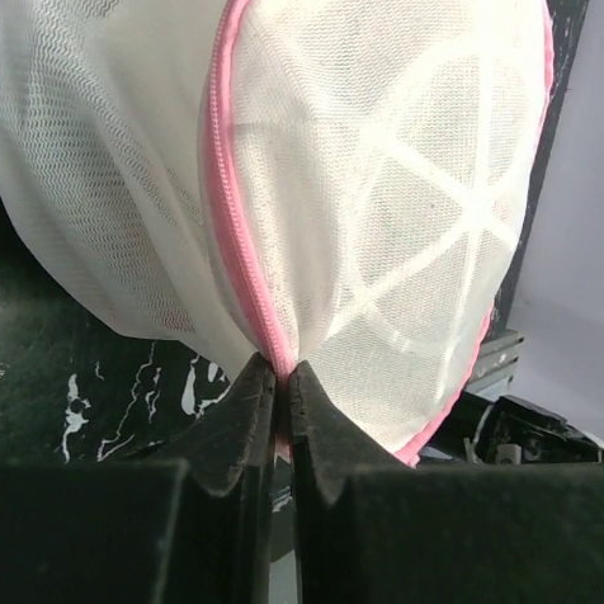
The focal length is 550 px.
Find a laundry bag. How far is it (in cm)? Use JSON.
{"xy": [260, 150], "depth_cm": 12.2}
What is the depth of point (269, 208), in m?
0.126
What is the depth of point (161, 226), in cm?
14.3
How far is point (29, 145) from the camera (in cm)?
14.4
